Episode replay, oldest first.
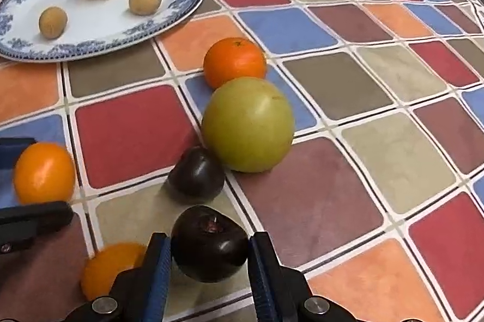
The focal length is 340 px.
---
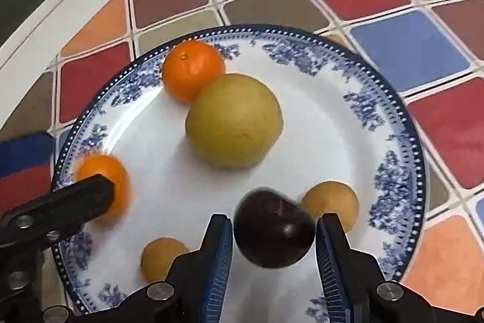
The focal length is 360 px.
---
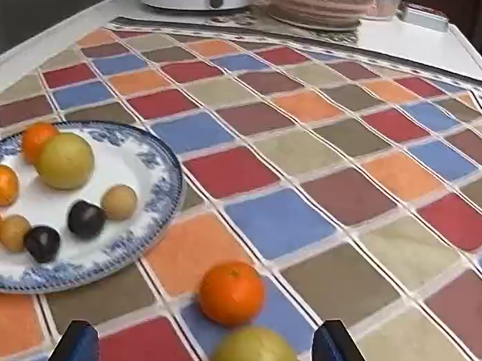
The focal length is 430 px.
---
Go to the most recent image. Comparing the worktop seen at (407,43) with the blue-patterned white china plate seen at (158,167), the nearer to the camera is the blue-patterned white china plate.
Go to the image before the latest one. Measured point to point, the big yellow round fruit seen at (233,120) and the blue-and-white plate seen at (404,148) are 9.0 centimetres apart.
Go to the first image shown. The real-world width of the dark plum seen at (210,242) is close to 3.0 centimetres.
